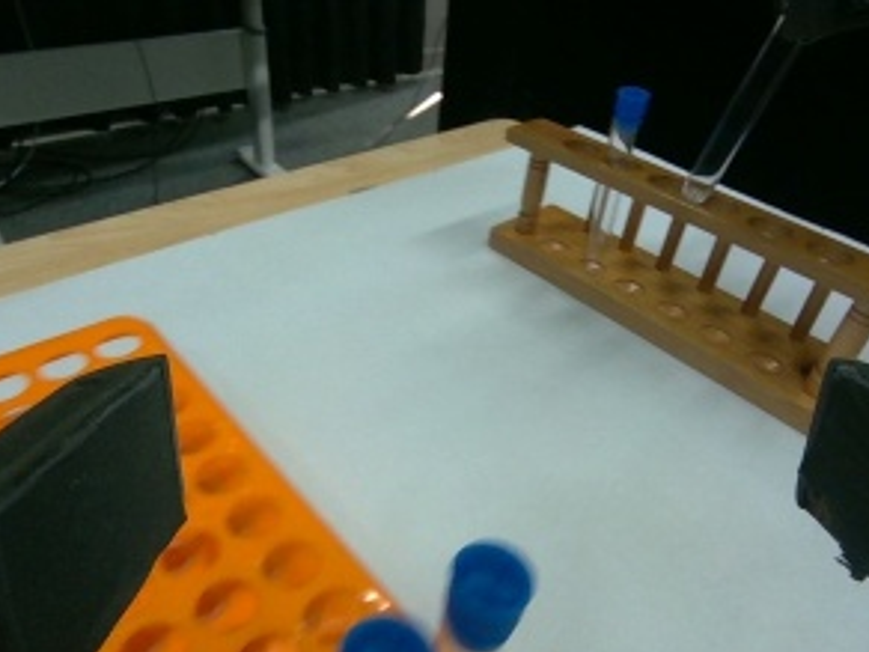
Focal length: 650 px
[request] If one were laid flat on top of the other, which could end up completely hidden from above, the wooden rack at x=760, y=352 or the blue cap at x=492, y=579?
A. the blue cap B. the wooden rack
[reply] A. the blue cap
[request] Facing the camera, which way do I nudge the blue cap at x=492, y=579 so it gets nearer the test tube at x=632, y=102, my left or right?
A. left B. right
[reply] A. left
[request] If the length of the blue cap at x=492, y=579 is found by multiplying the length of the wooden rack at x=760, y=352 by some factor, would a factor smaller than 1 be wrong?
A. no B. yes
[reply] A. no
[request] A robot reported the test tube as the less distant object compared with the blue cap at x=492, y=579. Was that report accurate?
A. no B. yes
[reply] A. no
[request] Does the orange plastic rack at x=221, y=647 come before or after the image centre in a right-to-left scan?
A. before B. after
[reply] B. after
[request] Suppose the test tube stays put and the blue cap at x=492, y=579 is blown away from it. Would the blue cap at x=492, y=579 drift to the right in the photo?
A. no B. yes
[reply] A. no
